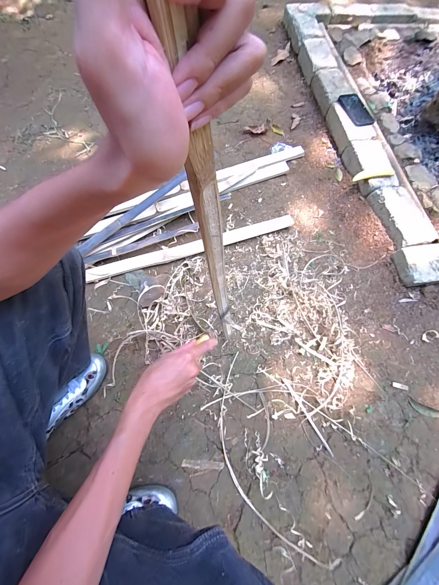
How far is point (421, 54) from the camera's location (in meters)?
1.223

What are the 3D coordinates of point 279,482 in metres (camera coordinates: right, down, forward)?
(0.126, 0.405, 0.572)

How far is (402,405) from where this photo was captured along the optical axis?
0.646m

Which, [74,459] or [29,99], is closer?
[74,459]

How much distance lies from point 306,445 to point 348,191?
2.543 feet

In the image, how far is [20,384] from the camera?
0.327 m

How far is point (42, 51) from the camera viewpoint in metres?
1.073

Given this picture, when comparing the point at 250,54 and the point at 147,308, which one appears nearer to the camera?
the point at 250,54

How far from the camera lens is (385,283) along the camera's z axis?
2.441 ft

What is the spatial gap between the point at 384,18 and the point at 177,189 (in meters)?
1.456

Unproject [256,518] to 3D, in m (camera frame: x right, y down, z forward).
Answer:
(0.074, 0.461, 0.549)

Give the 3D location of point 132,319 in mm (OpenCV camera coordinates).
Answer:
(-232, 70, 671)

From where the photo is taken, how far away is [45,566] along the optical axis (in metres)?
0.263

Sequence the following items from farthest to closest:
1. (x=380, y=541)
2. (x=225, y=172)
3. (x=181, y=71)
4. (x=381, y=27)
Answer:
(x=381, y=27), (x=225, y=172), (x=380, y=541), (x=181, y=71)

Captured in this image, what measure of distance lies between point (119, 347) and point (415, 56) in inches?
73.69

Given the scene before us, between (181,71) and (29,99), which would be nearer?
(181,71)

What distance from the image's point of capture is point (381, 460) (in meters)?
0.600

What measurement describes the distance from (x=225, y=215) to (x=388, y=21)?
1.413m

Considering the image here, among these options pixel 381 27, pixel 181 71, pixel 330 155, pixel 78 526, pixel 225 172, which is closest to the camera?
pixel 181 71

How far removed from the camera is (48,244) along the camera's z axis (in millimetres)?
187

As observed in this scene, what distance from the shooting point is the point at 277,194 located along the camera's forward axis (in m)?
0.861

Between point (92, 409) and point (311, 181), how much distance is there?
0.964 m

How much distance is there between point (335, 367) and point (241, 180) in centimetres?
63.6
